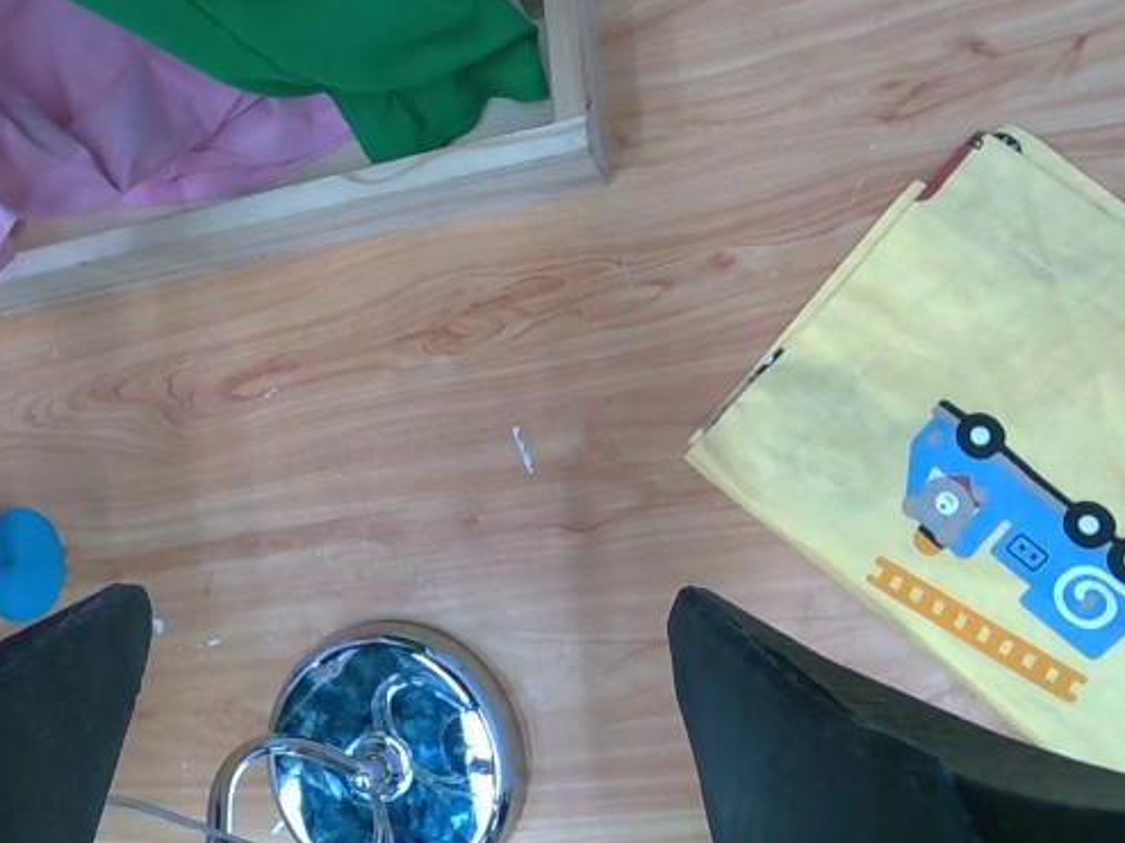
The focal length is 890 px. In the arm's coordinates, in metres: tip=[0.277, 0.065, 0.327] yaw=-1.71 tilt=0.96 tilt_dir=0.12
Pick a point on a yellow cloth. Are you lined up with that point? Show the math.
Yellow cloth: pixel (1000, 320)
Going straight down, the gripper lands at: (647, 563)
Error right in the picture ≈ 0.156 m
Error up in the picture ≈ 0.107 m
Picture right, in the arm's axes = (cos(yaw), sin(yaw)) = (cos(-1.71), sin(-1.71)) = (-0.139, -0.990)
Picture up, in the arm's axes = (-sin(yaw), cos(yaw)) = (0.990, -0.139)
Move = error right * picture right + error up * picture up = 0.156 * (-0.139, -0.990) + 0.107 * (0.990, -0.139) = (0.084, -0.169) m
New position = tip + move = (0.277, 0.065) + (0.084, -0.169) = (0.361, -0.104) m
Length of the move = sqrt(0.084^2 + (-0.169)^2) = 0.189 m
Lined up (within 0.02 m)? 0.189 >= 0.02, so no
